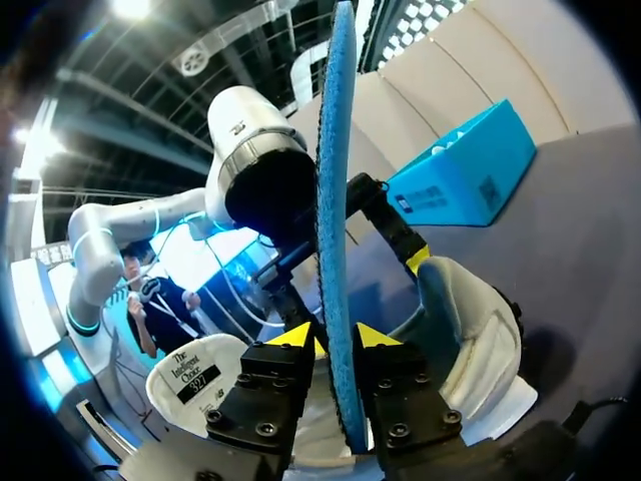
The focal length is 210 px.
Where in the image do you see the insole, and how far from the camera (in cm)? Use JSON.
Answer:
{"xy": [336, 180], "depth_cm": 6.6}

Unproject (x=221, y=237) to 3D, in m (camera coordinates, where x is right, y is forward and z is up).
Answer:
(-0.980, 1.649, 0.076)

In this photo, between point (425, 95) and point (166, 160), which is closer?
point (425, 95)

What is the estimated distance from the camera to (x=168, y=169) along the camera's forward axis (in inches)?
141.63

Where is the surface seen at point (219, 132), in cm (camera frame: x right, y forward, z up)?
(-13.8, 19.9, 13.7)

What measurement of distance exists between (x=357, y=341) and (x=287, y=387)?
0.148 feet

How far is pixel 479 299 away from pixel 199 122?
5.362 m

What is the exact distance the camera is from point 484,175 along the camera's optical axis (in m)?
0.264

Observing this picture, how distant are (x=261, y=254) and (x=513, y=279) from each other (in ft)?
6.604

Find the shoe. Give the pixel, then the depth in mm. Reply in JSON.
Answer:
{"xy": [471, 341], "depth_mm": 66}

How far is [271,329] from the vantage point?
0.670 meters

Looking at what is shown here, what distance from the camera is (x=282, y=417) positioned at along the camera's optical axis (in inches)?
1.92

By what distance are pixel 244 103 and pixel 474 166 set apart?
0.341 m

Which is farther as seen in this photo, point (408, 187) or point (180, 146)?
point (180, 146)

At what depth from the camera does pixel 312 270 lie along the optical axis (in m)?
2.018

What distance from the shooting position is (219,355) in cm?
10.6

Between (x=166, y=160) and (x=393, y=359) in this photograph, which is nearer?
(x=393, y=359)

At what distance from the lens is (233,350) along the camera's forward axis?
0.111 metres

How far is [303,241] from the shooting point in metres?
0.177
